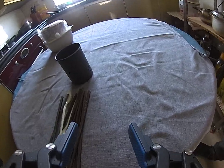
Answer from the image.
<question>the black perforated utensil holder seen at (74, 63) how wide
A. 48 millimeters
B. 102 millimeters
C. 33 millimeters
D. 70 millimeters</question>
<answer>D</answer>
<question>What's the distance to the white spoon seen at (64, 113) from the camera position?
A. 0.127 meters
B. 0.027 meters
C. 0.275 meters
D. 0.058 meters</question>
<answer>C</answer>
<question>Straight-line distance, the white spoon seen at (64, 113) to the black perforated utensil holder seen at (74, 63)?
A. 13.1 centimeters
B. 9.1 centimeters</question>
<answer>A</answer>
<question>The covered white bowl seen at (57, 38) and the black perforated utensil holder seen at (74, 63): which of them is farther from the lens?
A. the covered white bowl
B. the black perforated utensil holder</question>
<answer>A</answer>
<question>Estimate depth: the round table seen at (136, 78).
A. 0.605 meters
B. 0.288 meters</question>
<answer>B</answer>
